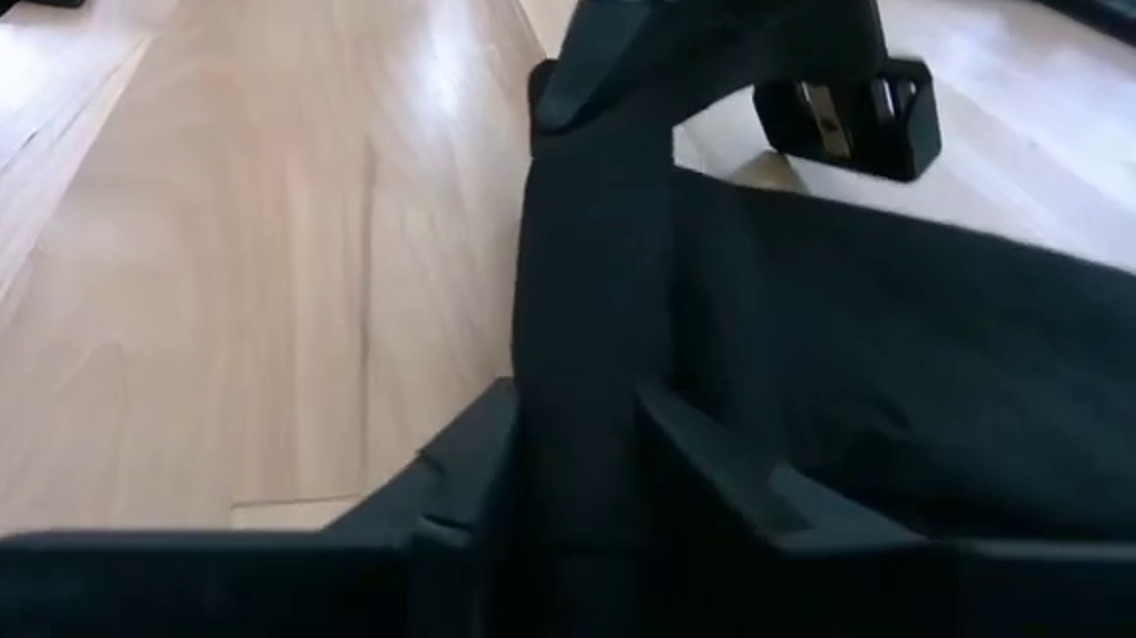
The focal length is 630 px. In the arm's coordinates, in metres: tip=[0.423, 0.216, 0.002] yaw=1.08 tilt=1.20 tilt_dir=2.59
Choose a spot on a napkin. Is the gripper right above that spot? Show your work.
Napkin: pixel (586, 359)
Where the gripper would land: (576, 399)
Offset right in the picture ≈ 0.000 m
Offset up in the picture ≈ 0.002 m
Picture right, in the arm's axes = (cos(yaw), sin(yaw)) = (cos(1.08), sin(1.08)) = (0.471, 0.882)
Picture up, in the arm's axes = (-sin(yaw), cos(yaw)) = (-0.882, 0.471)
Move = offset right × picture right + offset up × picture up = 0.000 × (0.471, 0.882) + 0.002 × (-0.882, 0.471) = (-0.002, 0.001) m
Goal = tip + move = (0.423, 0.216) + (-0.002, 0.001) = (0.421, 0.217) m
Distance to move = √((-0.002)² + 0.001²) = 0.002 m
Lined up (within 0.02 m)? 0.002 < 0.02, so yes
